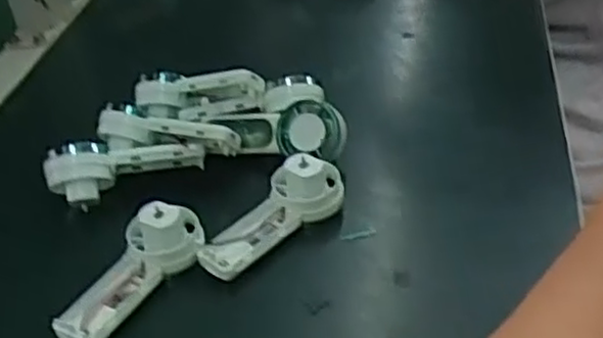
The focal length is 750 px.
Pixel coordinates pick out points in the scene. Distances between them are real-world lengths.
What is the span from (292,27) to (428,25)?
4.48 inches

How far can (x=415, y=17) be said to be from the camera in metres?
0.602

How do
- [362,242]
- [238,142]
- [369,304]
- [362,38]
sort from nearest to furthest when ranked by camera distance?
[369,304] < [362,242] < [238,142] < [362,38]

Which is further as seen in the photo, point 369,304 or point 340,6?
point 340,6

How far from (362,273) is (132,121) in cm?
17.0

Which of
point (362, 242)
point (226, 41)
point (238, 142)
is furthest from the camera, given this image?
point (226, 41)

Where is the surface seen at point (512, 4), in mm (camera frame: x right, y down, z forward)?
(168, -131, 599)

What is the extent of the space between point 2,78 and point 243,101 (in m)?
0.222

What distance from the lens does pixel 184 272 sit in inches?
15.45

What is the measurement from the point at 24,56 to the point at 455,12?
0.347 meters

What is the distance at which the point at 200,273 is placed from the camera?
390 millimetres

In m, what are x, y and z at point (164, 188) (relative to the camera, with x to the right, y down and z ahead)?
(-0.084, 0.012, 0.463)

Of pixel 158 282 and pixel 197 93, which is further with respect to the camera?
pixel 197 93

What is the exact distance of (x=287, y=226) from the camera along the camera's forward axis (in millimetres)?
407

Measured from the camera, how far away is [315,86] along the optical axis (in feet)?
1.531

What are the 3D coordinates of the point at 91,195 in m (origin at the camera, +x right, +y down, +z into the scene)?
(-0.121, 0.015, 0.435)

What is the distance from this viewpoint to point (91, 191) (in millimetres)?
434

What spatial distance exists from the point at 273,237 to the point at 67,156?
0.416 ft

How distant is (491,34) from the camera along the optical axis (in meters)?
0.575

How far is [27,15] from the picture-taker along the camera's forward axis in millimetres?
633

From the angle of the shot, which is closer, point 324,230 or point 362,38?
point 324,230

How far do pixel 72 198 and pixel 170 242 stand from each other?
0.079 meters

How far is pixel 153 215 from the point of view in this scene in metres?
0.389
